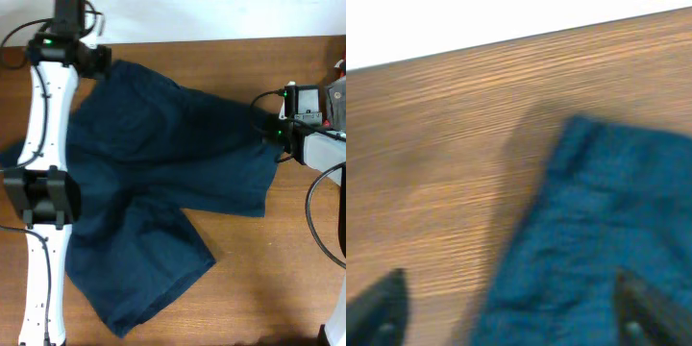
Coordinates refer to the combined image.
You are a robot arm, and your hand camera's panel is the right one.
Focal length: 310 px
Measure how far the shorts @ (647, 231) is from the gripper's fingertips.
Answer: Around 12.1 cm
